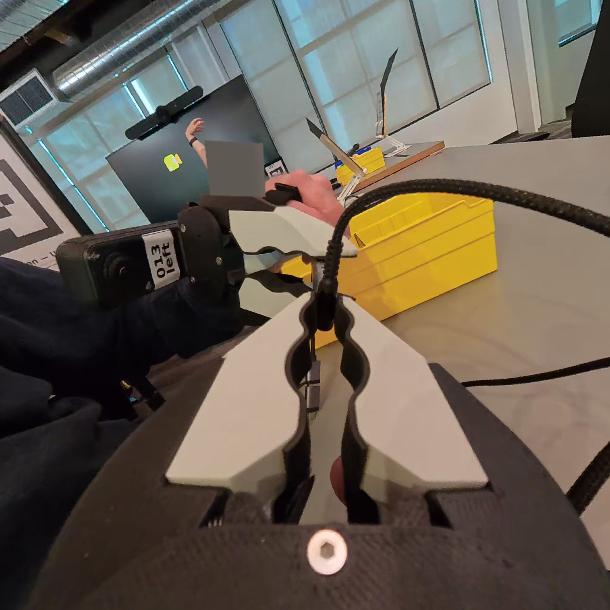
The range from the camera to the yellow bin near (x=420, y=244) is 37.4 cm.
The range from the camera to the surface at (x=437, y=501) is 5.6 cm.
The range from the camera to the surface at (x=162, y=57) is 433.7 cm.
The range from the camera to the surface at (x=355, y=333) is 10.6 cm.
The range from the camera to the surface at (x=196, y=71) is 432.5 cm.
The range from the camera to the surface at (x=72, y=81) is 395.4 cm.
